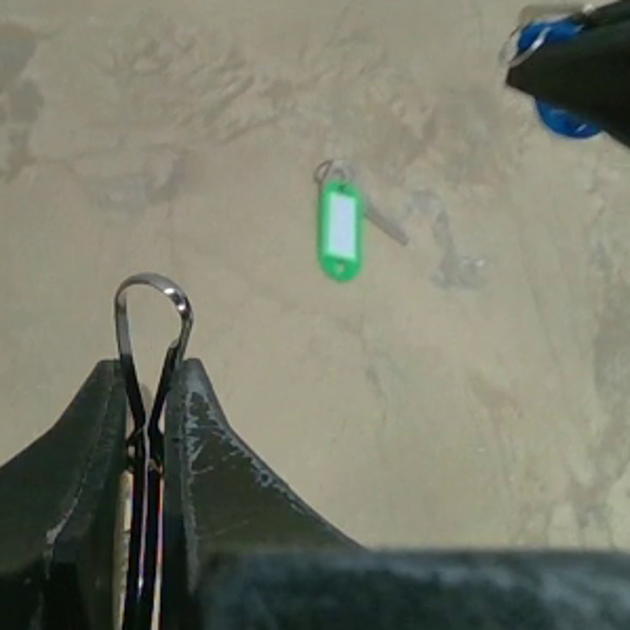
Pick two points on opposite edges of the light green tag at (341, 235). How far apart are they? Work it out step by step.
True size ≈ 4.8 cm
Edges: (341, 182), (341, 281)
Size in pixels = 281 − 182 = 99 px
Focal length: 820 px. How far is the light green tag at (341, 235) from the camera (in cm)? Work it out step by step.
Distance from the camera = focal length × true size ÷ size in pixels = 820 × 4.8 ÷ 99 = 39.8 cm
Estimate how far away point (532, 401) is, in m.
0.395
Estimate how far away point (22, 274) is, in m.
0.302
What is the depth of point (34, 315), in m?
0.299
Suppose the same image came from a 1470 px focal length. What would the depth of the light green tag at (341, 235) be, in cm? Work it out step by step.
Distance from the camera = focal length × true size ÷ size in pixels = 1470 × 4.8 ÷ 99 = 71.3 cm
